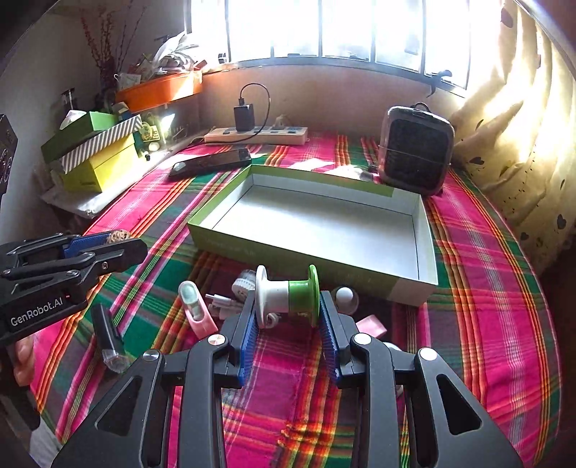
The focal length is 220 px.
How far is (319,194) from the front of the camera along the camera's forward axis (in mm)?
292

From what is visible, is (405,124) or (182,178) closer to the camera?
(405,124)

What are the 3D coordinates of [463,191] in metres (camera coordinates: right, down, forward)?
(0.356, -0.101, 0.333)

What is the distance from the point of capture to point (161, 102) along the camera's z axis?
421mm

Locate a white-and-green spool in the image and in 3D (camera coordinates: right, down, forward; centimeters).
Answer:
[288, 292], at (0.1, 2.5, 10.5)

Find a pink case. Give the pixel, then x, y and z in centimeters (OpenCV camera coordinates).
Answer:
(196, 310), at (-6.9, 5.3, 15.6)

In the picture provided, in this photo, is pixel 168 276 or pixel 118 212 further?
pixel 118 212

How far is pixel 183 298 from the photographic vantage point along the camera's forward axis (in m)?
0.159

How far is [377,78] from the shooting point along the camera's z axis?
0.412m

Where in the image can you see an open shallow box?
(288, 257)

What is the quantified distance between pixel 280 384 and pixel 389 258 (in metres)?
0.159

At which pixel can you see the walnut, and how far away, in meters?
(120,236), 0.125 meters

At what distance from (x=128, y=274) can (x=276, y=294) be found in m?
0.200

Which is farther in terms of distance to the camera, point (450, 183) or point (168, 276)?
point (450, 183)

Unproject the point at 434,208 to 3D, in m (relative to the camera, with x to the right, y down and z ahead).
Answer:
(0.222, -0.050, 0.277)

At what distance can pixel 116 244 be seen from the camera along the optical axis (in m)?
0.110

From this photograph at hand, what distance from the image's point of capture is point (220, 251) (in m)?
0.209

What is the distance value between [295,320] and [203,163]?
1.099 ft

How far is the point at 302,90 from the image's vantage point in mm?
496

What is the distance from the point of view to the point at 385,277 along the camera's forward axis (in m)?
0.159

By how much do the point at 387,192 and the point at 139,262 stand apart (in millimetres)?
274
